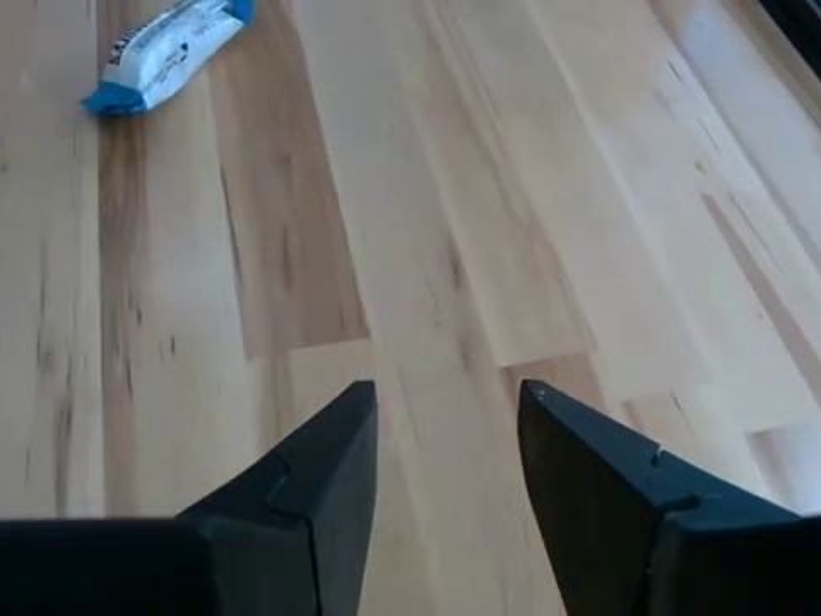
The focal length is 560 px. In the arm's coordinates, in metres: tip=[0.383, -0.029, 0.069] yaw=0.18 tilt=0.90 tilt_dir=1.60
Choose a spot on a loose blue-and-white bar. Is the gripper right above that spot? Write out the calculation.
Loose blue-and-white bar: pixel (168, 50)
Going straight down, the gripper lands at: (391, 490)
Gap right in the image ≈ -0.095 m
Gap up in the image ≈ 0.154 m
Image right, in the arm's axes = (cos(yaw), sin(yaw)) = (cos(0.18), sin(0.18)) = (0.984, 0.179)
Image up, in the arm's axes = (-sin(yaw), cos(yaw)) = (-0.179, 0.984)
Move = gap right × image right + gap up × image up = -0.095 × (0.984, 0.179) + 0.154 × (-0.179, 0.984) = (-0.121, 0.135) m
Target = tip + move = (0.383, -0.029) + (-0.121, 0.135) = (0.262, 0.106) m
Distance to move = √((-0.121)² + 0.135²) = 0.181 m
Lined up (within 0.02 m)? 0.181 ≥ 0.02, so no
